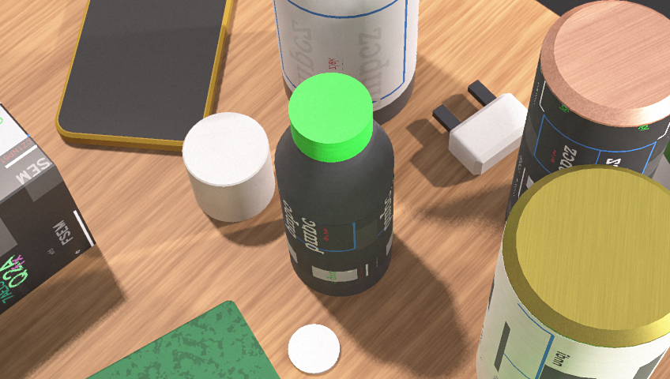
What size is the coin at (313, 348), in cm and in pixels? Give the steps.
Actual size ≈ 2.2 cm
Endpoints: (295, 367), (332, 331)
Size in pixels = √((332 − 295)² + (367 − 331)²) = 52 px
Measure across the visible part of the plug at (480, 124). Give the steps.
Actual size ≈ 3.9 cm
Endpoints: (448, 148), (516, 99)
Size in pixels = √((516 − 448)² + (148 − 99)²) = 84 px
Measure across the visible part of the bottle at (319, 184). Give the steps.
Actual size ≈ 4.5 cm
Endpoints: (277, 184), (393, 184)
Size in pixels = 393 − 277 = 116 px
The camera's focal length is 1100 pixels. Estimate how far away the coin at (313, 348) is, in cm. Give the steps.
Distance from the camera = focal length × actual size ÷ size in pixels = 1100 × 2.2 ÷ 52 = 46.5 cm
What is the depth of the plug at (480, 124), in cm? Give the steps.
Distance from the camera = focal length × actual size ÷ size in pixels = 1100 × 3.9 ÷ 84 = 51.1 cm
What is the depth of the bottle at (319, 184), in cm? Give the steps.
Distance from the camera = focal length × actual size ÷ size in pixels = 1100 × 4.5 ÷ 116 = 42.7 cm
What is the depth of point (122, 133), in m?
0.517
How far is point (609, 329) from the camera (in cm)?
34.1
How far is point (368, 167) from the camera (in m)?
0.405
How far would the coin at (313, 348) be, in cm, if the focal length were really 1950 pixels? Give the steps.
Distance from the camera = focal length × actual size ÷ size in pixels = 1950 × 2.2 ÷ 52 = 82.5 cm
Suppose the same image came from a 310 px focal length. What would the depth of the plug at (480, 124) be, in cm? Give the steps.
Distance from the camera = focal length × actual size ÷ size in pixels = 310 × 3.9 ÷ 84 = 14.4 cm
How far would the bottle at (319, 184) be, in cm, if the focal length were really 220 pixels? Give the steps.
Distance from the camera = focal length × actual size ÷ size in pixels = 220 × 4.5 ÷ 116 = 8.5 cm
